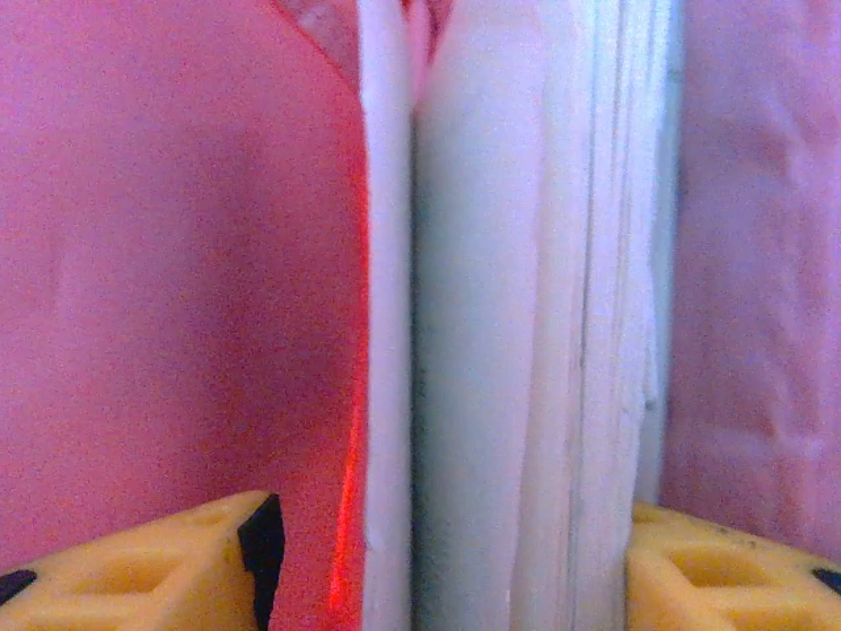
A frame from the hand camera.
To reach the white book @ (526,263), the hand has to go right.
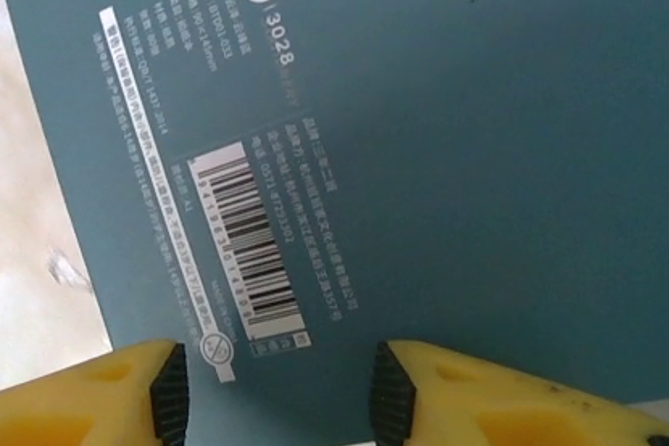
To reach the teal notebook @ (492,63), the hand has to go right.
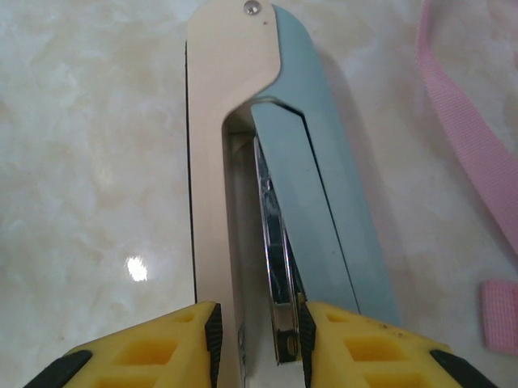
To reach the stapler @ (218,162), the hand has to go left.
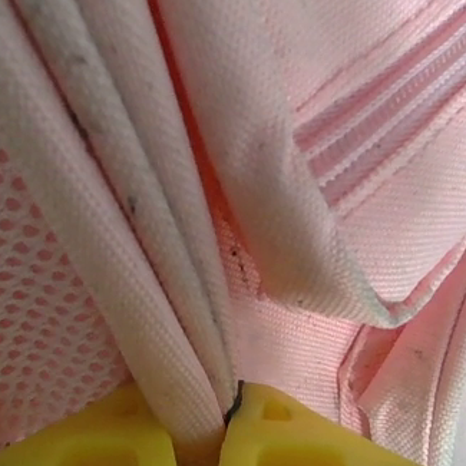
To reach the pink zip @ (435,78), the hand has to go right.
